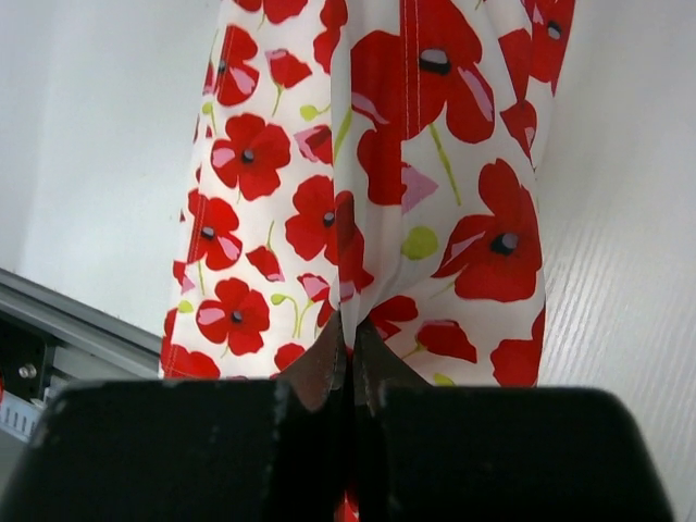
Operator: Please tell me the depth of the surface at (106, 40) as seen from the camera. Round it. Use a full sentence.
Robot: The image puts the surface at (106, 40) at a depth of 34 cm.
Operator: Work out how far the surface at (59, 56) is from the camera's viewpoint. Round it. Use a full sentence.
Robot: The distance from the camera to the surface at (59, 56) comes out to 35 cm.
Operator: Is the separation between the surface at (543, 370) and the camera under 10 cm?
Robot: No
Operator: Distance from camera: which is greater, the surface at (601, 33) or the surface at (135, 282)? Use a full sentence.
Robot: In this photo, of the surface at (601, 33) and the surface at (135, 282), the more distant one is the surface at (135, 282).
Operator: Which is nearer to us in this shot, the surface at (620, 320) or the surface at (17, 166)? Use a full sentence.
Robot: For the surface at (620, 320) versus the surface at (17, 166), closer to the camera is the surface at (620, 320).
